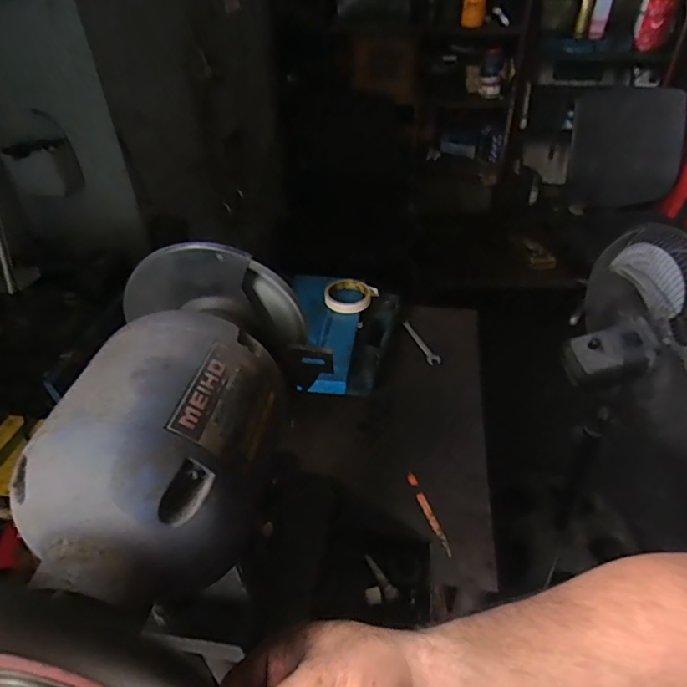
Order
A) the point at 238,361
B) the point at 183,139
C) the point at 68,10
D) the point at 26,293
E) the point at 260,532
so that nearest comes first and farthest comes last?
1. the point at 238,361
2. the point at 260,532
3. the point at 68,10
4. the point at 26,293
5. the point at 183,139

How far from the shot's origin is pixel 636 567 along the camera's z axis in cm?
34.0

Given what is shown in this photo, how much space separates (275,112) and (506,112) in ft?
3.808

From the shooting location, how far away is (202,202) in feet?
4.762

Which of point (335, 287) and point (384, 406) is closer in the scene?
point (384, 406)

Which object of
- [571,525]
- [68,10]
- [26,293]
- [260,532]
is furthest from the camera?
[571,525]

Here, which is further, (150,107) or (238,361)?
(150,107)

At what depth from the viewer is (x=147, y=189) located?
1.131 m

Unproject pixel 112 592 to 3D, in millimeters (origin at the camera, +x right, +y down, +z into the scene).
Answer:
(-114, 123, 248)

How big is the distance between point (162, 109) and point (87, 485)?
3.948ft

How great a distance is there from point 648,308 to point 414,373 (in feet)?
1.927

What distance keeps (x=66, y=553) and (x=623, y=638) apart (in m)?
0.324

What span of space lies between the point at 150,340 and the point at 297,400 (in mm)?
552

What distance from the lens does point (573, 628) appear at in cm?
31.1

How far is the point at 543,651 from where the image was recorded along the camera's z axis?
0.974ft

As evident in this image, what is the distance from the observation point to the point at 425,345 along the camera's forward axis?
3.443ft

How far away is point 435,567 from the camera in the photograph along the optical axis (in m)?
0.689

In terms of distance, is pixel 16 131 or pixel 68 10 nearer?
pixel 68 10

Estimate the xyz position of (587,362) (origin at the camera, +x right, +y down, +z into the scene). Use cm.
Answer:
(49.3, 3.8, 101.2)

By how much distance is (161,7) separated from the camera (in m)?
1.176

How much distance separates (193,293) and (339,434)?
0.486 meters

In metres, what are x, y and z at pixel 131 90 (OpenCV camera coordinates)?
(-0.452, -0.540, 1.072)

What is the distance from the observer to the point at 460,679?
28.7 cm
